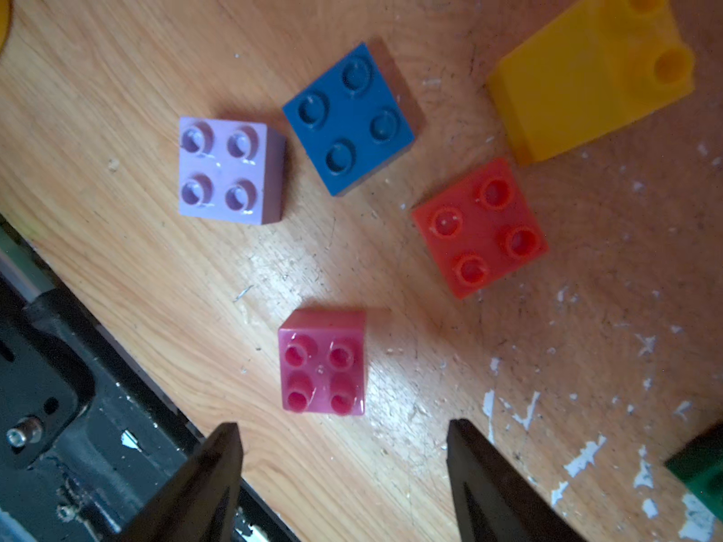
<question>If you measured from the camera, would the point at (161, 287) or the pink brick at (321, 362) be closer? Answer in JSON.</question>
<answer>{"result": "pink brick at (321, 362)"}</answer>
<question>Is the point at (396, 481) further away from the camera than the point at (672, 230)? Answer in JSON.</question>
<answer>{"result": true}</answer>
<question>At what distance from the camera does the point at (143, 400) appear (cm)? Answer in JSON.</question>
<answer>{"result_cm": 14.8}</answer>
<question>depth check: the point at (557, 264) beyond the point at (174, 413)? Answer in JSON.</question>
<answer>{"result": false}</answer>
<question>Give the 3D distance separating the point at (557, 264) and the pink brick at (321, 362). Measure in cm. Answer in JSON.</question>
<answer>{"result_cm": 9.3}</answer>
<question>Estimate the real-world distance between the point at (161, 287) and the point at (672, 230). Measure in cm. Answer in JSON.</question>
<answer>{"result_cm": 20.0}</answer>
